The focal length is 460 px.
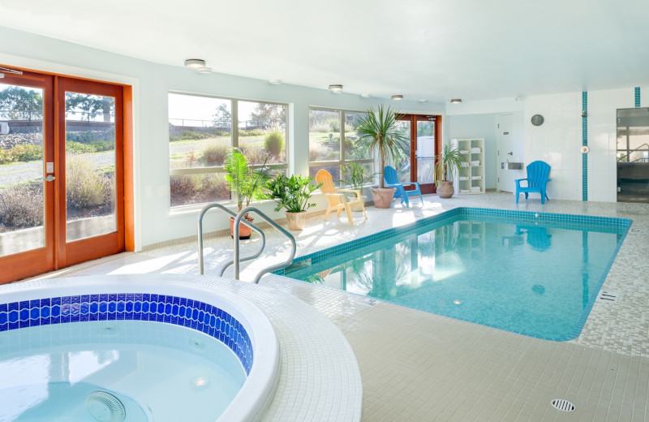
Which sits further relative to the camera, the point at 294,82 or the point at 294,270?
the point at 294,82

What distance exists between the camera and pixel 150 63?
18.9 feet

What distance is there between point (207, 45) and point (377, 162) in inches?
230

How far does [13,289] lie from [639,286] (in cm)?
476

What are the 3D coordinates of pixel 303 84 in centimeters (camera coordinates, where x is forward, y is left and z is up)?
(795, 37, 217)

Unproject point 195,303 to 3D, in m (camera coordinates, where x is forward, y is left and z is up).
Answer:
(2.86, 0.80, -0.57)

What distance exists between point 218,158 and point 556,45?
471 centimetres

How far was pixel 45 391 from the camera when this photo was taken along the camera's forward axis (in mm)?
2375

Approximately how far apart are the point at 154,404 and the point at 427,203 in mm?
8498

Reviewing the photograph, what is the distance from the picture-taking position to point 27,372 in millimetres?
2605

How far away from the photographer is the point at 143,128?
570cm

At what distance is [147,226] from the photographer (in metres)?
5.87

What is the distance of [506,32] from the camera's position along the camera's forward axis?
185 inches

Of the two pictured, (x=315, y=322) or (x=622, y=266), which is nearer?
(x=315, y=322)

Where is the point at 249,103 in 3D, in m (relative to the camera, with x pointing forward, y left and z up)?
(7.40, 1.20, 1.72)

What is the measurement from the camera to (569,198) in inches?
404

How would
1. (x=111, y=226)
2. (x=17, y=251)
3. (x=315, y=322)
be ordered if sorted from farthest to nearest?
(x=111, y=226), (x=17, y=251), (x=315, y=322)

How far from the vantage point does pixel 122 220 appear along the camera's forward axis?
18.7ft

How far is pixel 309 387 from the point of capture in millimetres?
1703

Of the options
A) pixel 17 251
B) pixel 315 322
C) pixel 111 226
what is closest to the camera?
pixel 315 322

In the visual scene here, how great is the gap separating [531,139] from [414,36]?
6961 mm

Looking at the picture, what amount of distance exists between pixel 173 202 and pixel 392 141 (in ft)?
15.0

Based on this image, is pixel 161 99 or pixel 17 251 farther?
pixel 161 99
